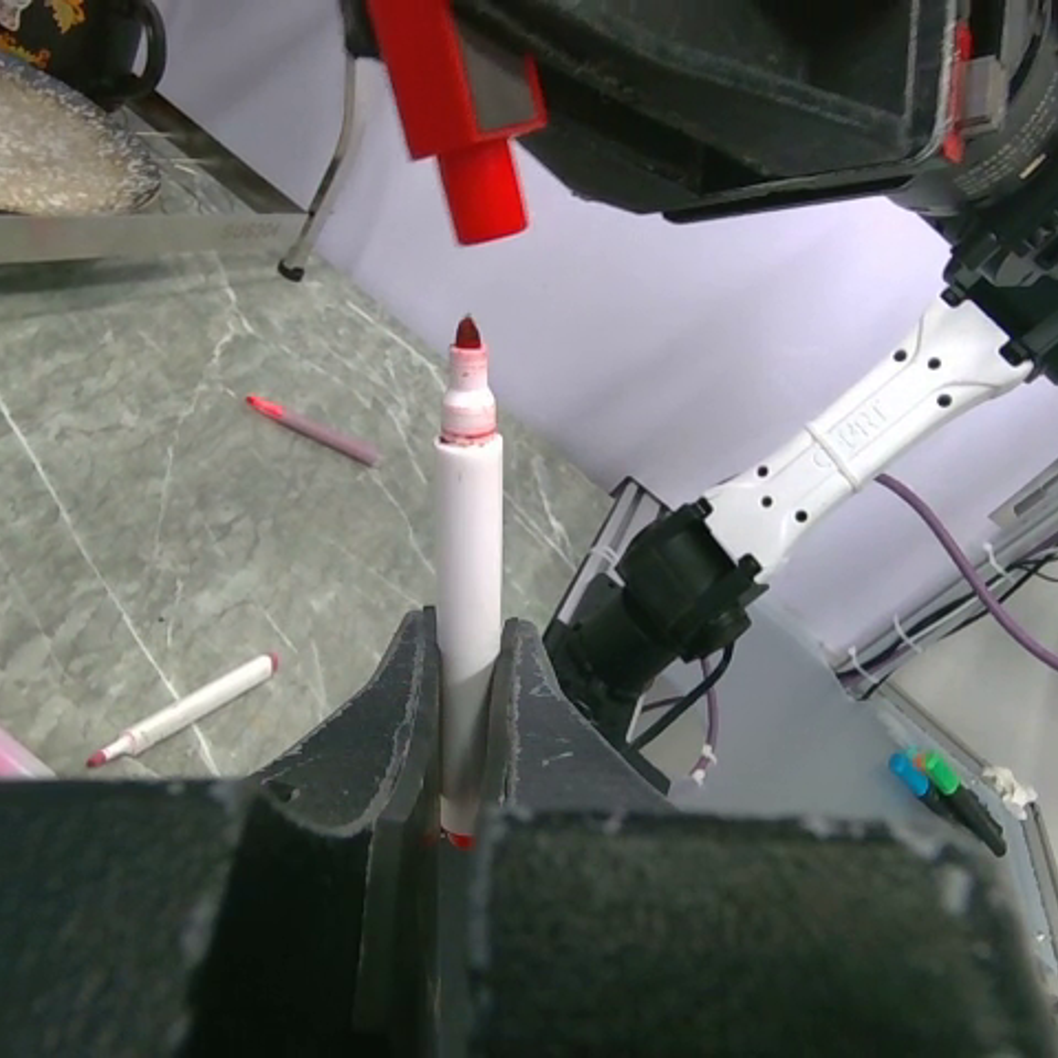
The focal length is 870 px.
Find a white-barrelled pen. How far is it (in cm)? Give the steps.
Position in the image: (252, 673)
Endpoints: (87, 766), (276, 661)
Size in pixels = sqrt((276 - 87)^2 + (766 - 661)^2) = 216 px
Physical size ≈ 10.8 cm
Depth = focal length * physical size / size in pixels = 870 * 10.8 / 216 = 43.5 cm
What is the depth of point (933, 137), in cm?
12.4
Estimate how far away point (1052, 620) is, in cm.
87.5
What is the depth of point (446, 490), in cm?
11.1
